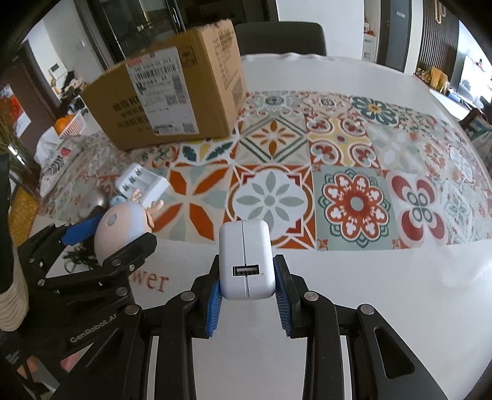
> Is the white USB charger block seen at column 246, row 258 too wide to fit between the fingers when they open to 4.1 centimeters?
1: No
2: Yes
1: No
> Is the white USB charger block seen at column 246, row 258 sitting left or right of the patterned tile cloth seen at column 354, row 197 in the photo?
1: right
2: left
2: left
> Which is true of the white USB charger block seen at column 246, row 258 compared with the patterned tile cloth seen at column 354, row 197: it is farther from the camera, or it is closer to the camera?
1: closer
2: farther
1: closer
> For moving the white USB charger block seen at column 246, row 258 to the patterned tile cloth seen at column 354, row 197, state the direction in the image: up or down.
1: down
2: up
2: up
